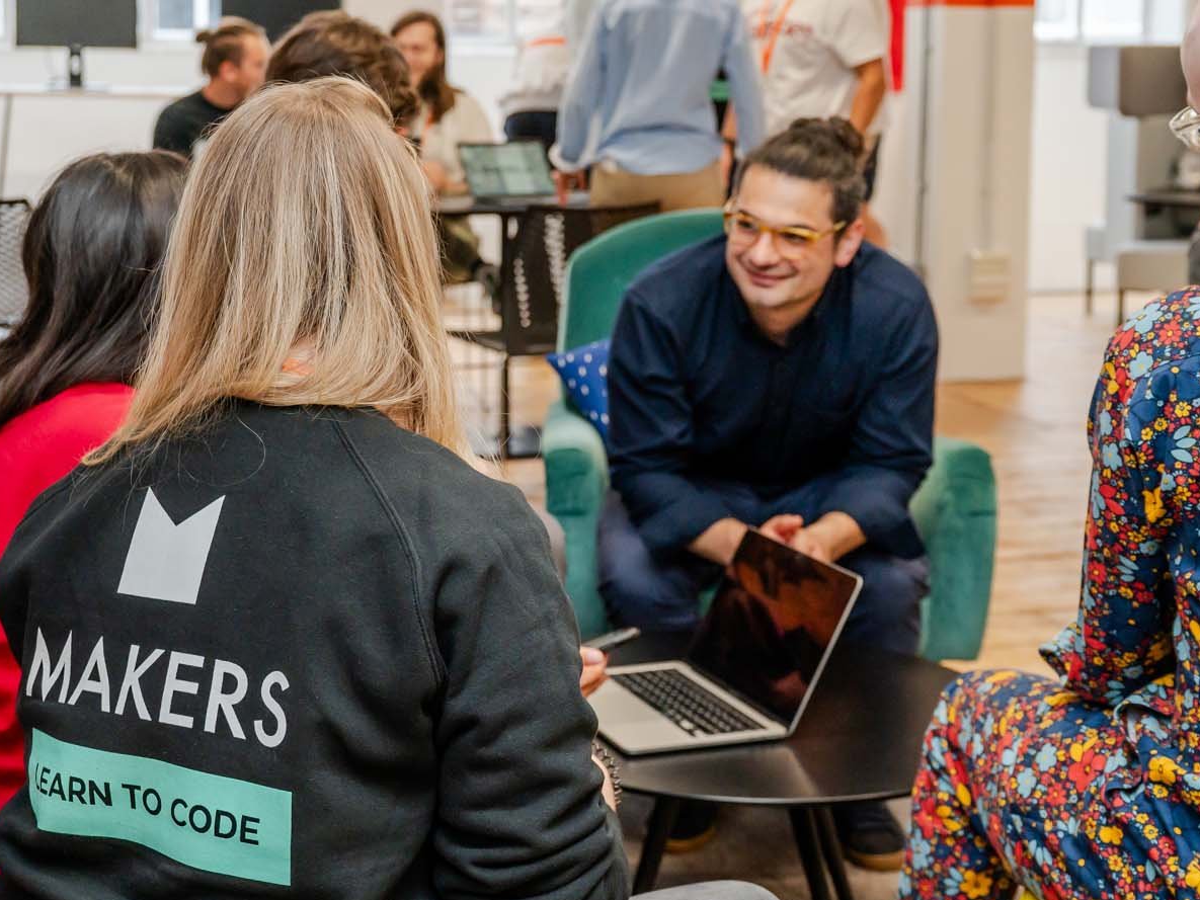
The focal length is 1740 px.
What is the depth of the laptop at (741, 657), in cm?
229.1
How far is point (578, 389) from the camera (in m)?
3.318
